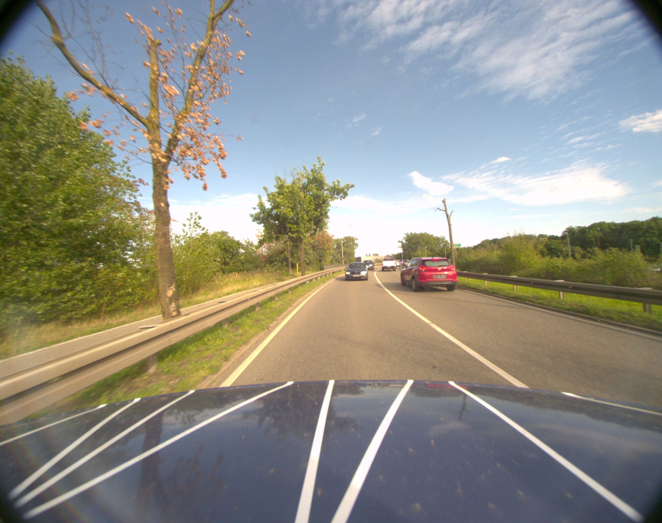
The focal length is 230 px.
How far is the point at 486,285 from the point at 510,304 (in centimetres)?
333

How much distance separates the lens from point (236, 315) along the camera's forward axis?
5.02m

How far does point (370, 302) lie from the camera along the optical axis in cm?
922

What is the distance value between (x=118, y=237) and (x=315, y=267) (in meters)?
26.5

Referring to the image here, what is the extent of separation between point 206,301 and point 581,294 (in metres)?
13.4

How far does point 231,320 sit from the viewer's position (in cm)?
482

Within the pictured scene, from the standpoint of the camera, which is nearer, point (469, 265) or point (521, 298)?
point (521, 298)

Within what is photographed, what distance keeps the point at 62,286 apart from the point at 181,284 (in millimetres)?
6885

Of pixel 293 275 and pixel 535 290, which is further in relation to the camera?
pixel 293 275

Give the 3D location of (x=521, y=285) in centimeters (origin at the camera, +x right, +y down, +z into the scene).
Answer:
(682, 76, 837)

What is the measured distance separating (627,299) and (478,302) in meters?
3.73

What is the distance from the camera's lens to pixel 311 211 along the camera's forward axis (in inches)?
612

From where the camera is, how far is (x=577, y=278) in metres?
10.5

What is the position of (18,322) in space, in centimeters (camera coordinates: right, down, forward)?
(-771, 143, 570)

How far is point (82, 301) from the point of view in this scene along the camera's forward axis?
6.66m

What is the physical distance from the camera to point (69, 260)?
671 centimetres

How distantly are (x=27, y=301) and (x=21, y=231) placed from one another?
1.73 metres

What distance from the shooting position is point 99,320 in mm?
7302

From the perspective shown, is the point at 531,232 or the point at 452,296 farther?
the point at 531,232

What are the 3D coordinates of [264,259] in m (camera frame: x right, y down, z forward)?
(-11.18, -0.82, 38.11)

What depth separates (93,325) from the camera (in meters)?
7.14

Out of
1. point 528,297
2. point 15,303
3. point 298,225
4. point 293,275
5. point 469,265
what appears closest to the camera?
point 15,303

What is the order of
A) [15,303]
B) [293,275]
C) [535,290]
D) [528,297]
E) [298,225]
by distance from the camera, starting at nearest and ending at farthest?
[15,303], [535,290], [528,297], [298,225], [293,275]
